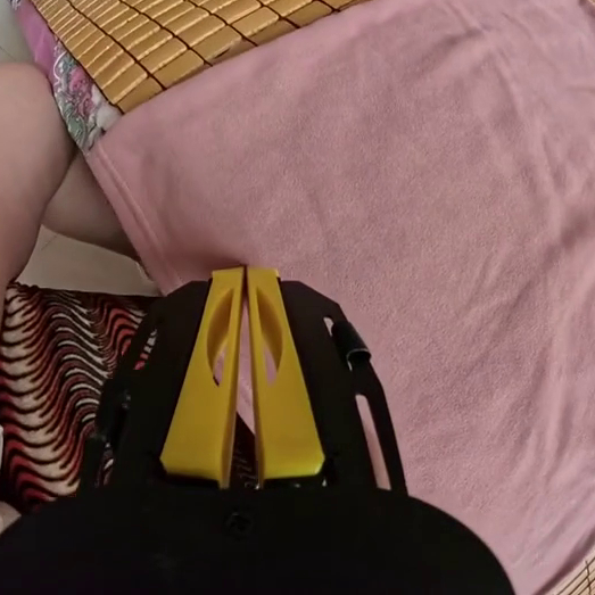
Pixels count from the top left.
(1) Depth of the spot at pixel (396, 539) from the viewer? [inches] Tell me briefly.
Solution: Along the camera's viewing axis, the spot at pixel (396, 539) is 1.8 inches out.
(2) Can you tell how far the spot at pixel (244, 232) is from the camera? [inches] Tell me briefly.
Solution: From the viewpoint of this photo, the spot at pixel (244, 232) is 7.4 inches away.
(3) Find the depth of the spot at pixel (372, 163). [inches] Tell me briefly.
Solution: From where the picture was taken, the spot at pixel (372, 163) is about 7.4 inches away.
